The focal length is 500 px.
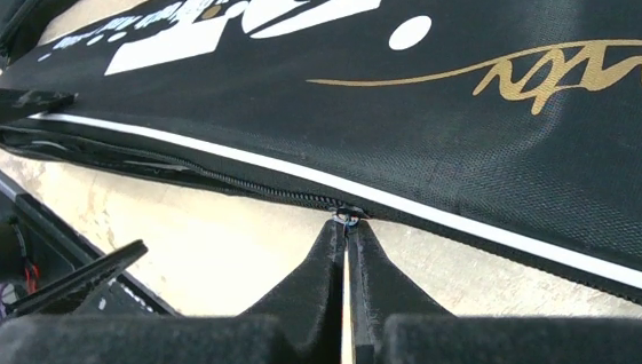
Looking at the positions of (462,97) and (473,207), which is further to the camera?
(462,97)

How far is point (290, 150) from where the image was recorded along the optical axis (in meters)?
0.153

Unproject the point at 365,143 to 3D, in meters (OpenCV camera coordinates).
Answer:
(0.013, -0.011, 0.145)

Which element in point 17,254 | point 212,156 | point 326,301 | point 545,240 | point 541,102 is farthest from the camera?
point 17,254

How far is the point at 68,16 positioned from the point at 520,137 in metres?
0.442

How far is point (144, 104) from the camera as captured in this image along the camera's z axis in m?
0.216

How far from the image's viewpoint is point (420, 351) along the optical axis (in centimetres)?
3.2

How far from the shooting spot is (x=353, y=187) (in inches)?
5.27

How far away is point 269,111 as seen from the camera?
174 mm

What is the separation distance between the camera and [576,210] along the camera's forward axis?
112 millimetres

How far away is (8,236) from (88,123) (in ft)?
1.150

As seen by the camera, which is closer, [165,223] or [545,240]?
[545,240]

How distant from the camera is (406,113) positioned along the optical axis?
0.148 metres

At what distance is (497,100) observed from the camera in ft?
0.456

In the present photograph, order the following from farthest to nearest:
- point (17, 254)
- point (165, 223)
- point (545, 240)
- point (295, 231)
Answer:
point (17, 254)
point (165, 223)
point (295, 231)
point (545, 240)

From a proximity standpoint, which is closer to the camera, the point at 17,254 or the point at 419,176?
the point at 419,176

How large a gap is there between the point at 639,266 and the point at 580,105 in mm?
46

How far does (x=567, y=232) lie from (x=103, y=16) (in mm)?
415

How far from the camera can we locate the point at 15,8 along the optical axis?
450 millimetres

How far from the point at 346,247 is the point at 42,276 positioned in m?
0.482

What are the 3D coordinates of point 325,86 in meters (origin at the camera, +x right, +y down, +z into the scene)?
(0.002, -0.033, 0.173)

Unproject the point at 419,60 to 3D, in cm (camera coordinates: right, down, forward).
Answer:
(3.3, -4.0, 16.3)

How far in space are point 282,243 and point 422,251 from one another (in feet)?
0.338
